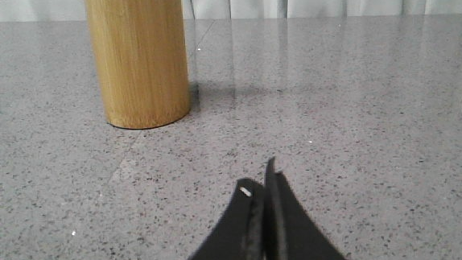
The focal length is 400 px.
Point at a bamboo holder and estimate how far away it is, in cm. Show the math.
Position in the image: (133, 5)
Edge pixels: (94, 52), (184, 42)
Size in pixels = √((184 - 94)² + (52 - 42)²) = 91 px
Real size ≈ 7.6 cm
Depth = focal length · real size / size in pixels = 400 · 7.6 / 91 = 33.4 cm
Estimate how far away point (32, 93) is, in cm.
44.6
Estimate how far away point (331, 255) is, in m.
0.074
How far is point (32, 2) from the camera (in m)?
0.775
